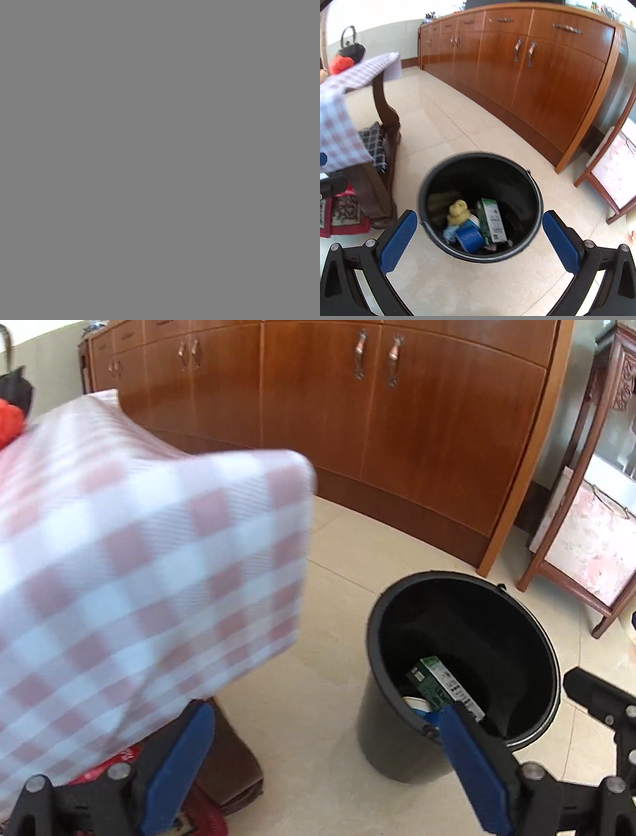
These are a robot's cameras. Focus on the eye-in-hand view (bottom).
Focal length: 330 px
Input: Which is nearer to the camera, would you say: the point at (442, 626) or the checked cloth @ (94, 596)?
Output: the checked cloth @ (94, 596)
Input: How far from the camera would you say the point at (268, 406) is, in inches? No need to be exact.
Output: 36 in
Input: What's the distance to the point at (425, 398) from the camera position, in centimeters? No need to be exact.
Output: 64 cm
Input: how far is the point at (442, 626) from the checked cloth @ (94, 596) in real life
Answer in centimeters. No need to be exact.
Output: 44 cm
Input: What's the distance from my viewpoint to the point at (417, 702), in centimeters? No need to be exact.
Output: 44 cm
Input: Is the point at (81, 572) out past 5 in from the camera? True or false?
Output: false
